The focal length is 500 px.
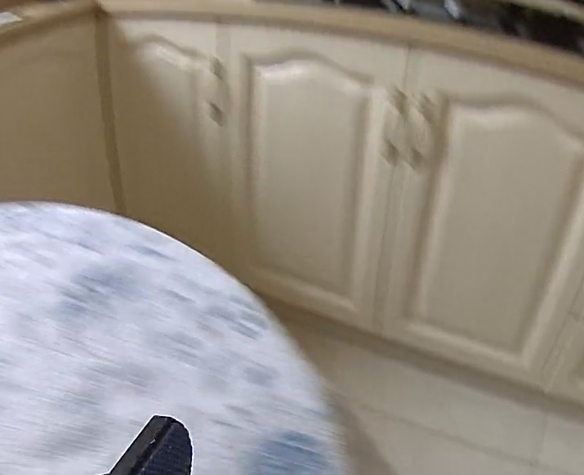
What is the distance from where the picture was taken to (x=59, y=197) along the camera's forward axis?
1186 mm

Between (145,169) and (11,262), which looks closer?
(11,262)

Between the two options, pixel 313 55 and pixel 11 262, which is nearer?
pixel 11 262

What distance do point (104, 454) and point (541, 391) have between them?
110.8 centimetres

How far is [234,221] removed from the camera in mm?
1254

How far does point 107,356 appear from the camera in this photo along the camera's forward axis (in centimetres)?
29.2

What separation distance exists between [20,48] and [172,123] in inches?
16.38

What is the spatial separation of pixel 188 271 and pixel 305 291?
899 mm

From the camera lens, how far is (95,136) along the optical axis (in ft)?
4.07

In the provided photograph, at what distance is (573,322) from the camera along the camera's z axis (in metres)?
0.93

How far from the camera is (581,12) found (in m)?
0.75

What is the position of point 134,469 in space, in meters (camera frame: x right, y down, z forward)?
(-0.033, 0.044, 0.091)

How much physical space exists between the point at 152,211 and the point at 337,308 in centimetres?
57.3

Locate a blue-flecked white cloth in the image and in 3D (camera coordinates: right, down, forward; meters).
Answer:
(15, 445), at (-0.155, 0.104, 0.235)

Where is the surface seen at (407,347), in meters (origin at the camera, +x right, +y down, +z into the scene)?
(0.276, 0.266, 1.214)

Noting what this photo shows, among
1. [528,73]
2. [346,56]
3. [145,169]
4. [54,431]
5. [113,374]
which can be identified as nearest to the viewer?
[54,431]

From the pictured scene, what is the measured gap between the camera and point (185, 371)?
0.931 ft

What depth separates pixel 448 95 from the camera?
0.85m
